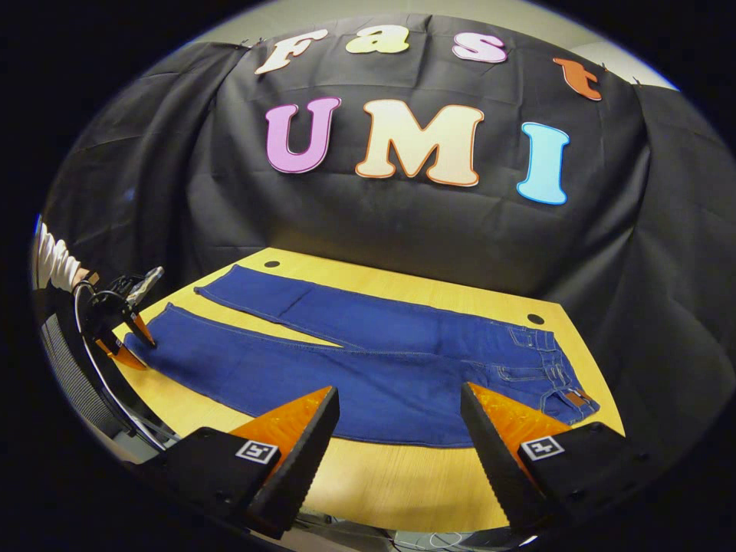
distance camera to pixel column 586, row 371 (centimetres)	32.8
how much farther pixel column 344, row 369 is than pixel column 481, row 397 (centimetres)	25.2
pixel column 397, row 352 depth from viewpoint (centimetres)	41.3
distance from camera to pixel column 589, row 202 (centimetres)	48.0
nearer item, pixel column 435, row 169 vs pixel column 288, row 185	pixel column 435, row 169
